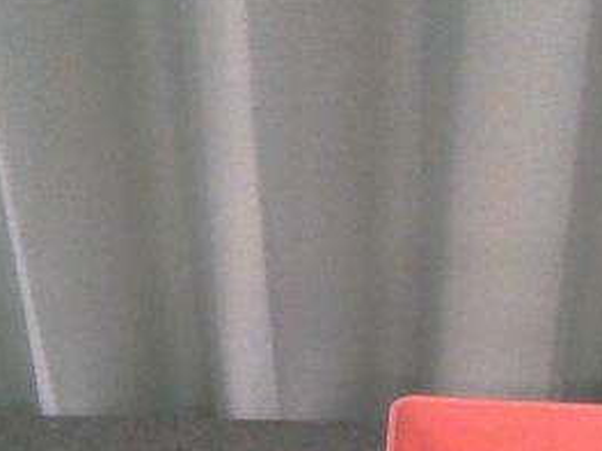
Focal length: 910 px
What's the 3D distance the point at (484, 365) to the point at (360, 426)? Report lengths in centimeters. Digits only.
10.1
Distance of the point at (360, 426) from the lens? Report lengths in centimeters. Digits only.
65.2
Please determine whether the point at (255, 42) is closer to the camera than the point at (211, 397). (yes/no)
Yes.
